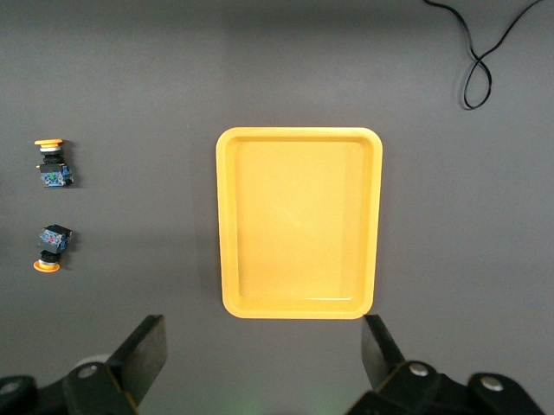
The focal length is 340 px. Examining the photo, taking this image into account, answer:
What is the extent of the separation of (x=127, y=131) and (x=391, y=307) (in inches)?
22.15

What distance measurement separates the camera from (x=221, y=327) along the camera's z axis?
25.10 inches

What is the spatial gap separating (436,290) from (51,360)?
0.762m

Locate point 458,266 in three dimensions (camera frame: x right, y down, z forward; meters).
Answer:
(0.320, 0.104, 0.596)

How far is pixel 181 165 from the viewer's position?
573mm

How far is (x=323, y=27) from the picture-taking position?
51.9cm

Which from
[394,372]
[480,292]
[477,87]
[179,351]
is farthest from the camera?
[179,351]

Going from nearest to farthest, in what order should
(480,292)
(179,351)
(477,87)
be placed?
(477,87), (480,292), (179,351)

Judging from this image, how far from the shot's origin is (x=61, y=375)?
672 mm

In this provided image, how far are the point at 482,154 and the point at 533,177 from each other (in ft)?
0.321

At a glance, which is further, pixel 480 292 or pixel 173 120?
pixel 480 292

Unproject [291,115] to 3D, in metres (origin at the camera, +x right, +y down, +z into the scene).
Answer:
(0.019, -0.153, 0.549)

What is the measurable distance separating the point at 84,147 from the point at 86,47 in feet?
0.532

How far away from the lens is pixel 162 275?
61.8cm

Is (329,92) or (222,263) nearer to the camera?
(329,92)

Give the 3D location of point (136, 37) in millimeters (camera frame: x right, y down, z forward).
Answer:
(-229, -274, 531)

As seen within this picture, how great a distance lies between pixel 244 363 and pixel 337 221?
335 millimetres

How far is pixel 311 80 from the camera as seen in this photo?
53.7 centimetres

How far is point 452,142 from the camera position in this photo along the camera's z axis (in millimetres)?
550

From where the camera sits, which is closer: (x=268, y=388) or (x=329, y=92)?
(x=329, y=92)

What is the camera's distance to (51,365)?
0.667 m

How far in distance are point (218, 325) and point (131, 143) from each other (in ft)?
1.204

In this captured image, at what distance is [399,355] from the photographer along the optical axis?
11.5 cm
